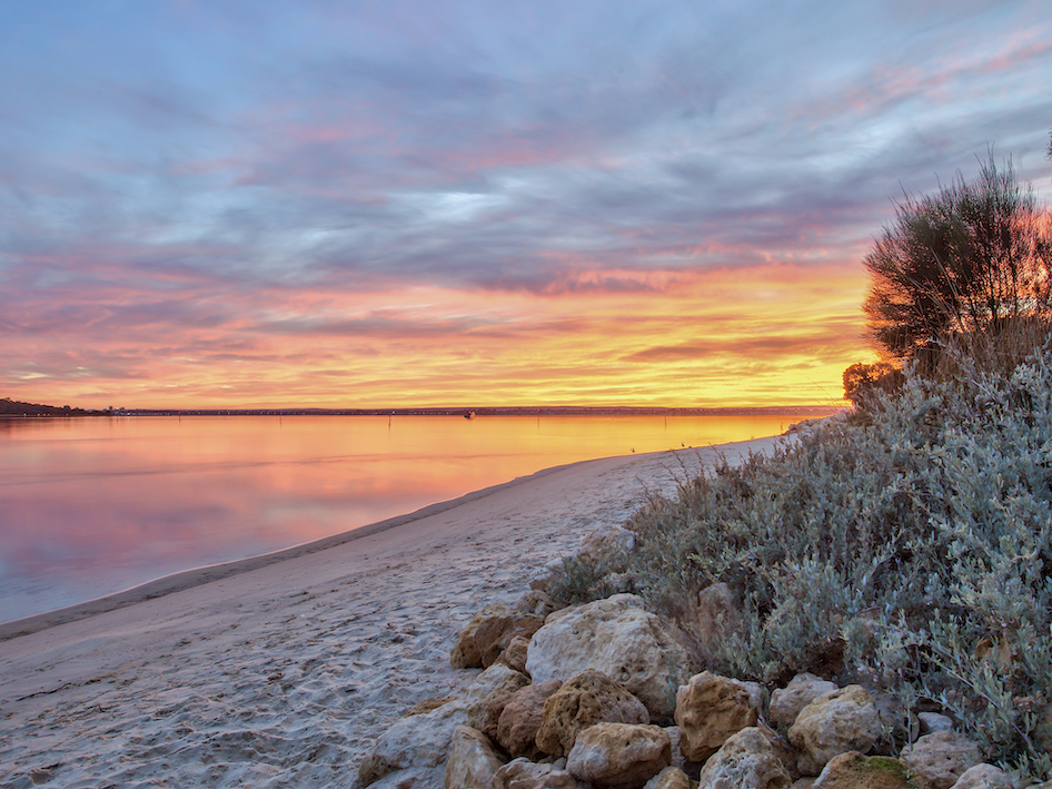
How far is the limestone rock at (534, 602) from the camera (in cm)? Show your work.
Edge pixels: (524, 592), (545, 616)
Real size: about 24.6 cm
Size in the image = sqrt((545 - 524)^2 + (616 - 592)^2) = 32 px
Focal length: about 630 px
Distance = focal length * real size / size in the image = 630 * 24.6 / 32 = 484.3 cm
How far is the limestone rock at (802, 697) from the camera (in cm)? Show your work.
Edge pixels: (778, 729), (835, 683)
Real size: about 29.5 cm
Size in the image = sqrt((835 - 778)^2 + (729 - 683)^2) = 73 px
Distance = focal length * real size / size in the image = 630 * 29.5 / 73 = 254.6 cm
